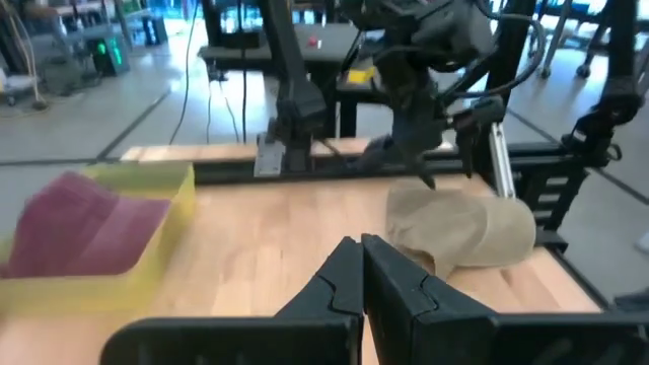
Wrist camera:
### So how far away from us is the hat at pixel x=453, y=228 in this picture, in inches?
17.6 in

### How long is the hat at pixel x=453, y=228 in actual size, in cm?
20.7 cm

